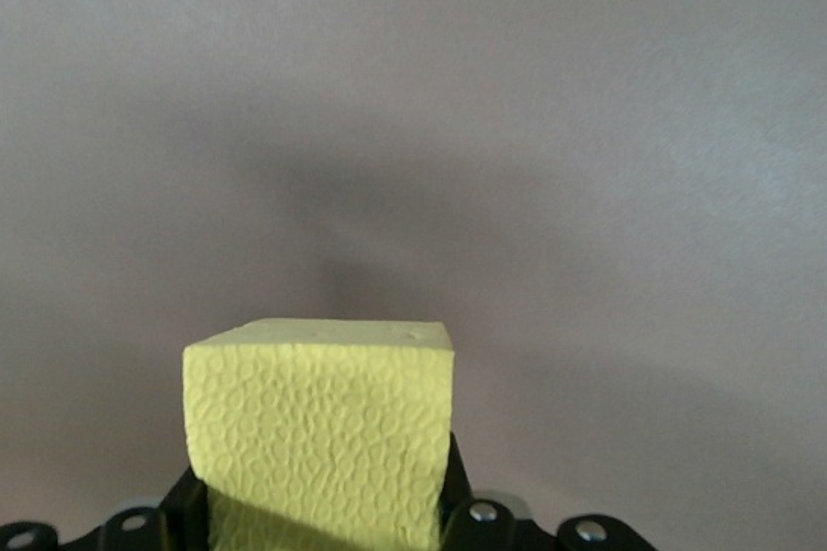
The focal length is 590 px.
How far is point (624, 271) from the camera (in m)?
0.271
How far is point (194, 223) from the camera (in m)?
0.330
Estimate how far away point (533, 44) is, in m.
0.268
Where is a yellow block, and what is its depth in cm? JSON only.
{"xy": [317, 418], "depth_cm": 12.2}
